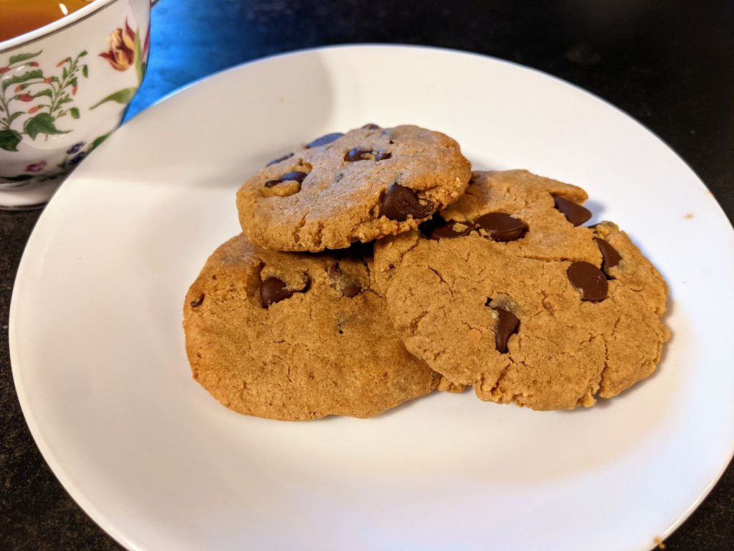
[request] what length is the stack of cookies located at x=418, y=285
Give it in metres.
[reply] 0.112 m
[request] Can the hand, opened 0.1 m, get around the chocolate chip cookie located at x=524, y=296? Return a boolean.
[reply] true
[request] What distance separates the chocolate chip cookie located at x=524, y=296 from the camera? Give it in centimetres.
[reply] 20.0 cm
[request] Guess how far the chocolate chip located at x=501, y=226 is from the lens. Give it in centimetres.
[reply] 21.0 cm
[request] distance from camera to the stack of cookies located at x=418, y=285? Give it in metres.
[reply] 0.199 m
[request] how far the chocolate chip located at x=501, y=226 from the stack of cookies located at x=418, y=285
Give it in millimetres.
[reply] 28 mm
